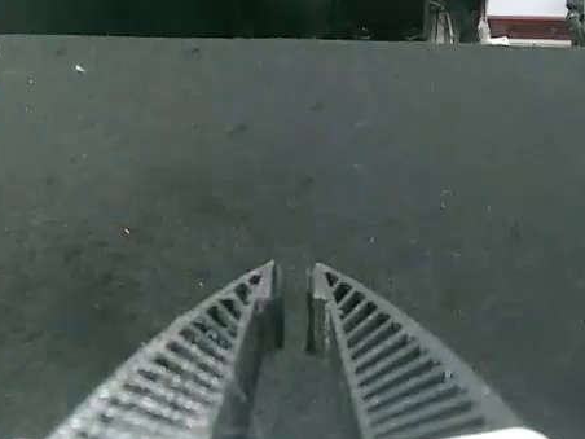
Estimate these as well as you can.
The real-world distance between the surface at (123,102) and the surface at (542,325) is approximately 300 mm.
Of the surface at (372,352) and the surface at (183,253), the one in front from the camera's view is the surface at (372,352).
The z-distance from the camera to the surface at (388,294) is 286 mm.
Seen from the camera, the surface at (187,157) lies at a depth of 366 mm.
